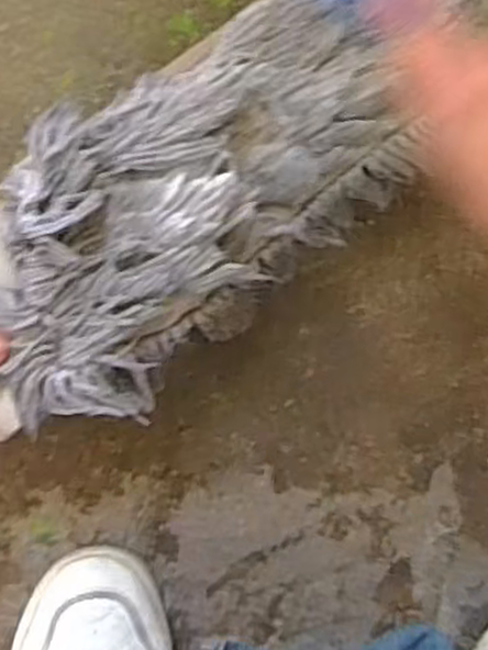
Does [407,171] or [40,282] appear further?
[407,171]

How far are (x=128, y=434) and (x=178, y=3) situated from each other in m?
0.287

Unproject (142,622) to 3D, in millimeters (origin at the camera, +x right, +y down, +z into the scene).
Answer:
(-62, 180, 551)

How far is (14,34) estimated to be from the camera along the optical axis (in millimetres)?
513

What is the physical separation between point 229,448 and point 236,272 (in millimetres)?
159

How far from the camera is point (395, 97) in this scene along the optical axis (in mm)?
485

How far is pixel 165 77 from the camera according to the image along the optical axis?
44.5 centimetres

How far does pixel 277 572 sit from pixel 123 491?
0.120 meters

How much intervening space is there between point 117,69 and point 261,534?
328 mm

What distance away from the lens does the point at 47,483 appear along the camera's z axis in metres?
0.568

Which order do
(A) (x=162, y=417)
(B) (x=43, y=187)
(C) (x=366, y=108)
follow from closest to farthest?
(B) (x=43, y=187) < (C) (x=366, y=108) < (A) (x=162, y=417)

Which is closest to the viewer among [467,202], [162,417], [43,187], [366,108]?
[467,202]

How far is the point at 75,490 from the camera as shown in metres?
0.572

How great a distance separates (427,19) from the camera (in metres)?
0.478

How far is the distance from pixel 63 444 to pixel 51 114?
22.7 cm

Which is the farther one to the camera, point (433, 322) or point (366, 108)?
point (433, 322)

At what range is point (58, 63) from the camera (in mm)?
520

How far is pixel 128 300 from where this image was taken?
1.477 feet

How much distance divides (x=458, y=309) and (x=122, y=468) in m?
0.252

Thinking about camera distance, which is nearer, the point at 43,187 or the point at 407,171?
the point at 43,187

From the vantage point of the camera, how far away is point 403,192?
54.8cm

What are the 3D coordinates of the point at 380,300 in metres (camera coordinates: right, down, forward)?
(0.094, -0.018, 0.567)

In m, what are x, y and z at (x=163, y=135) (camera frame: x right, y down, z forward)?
(-0.043, -0.101, 0.432)
